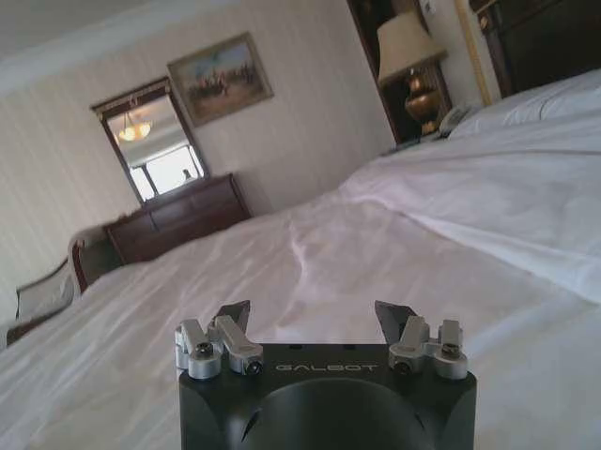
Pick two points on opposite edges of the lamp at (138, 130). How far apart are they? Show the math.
Actual size: about 22.2 cm
Edge pixels: (124, 126), (149, 133)
Size in the image = sqrt((149 - 124)^2 + (133 - 126)^2) = 26 px
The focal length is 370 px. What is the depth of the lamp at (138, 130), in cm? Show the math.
Distance from the camera = focal length * actual size / size in the image = 370 * 22.2 / 26 = 315.9 cm
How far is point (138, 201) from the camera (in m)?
3.38
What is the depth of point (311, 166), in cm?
355.8
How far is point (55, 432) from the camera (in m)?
0.42
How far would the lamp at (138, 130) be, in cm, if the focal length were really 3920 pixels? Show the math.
Distance from the camera = focal length * actual size / size in the image = 3920 * 22.2 / 26 = 3347.1 cm
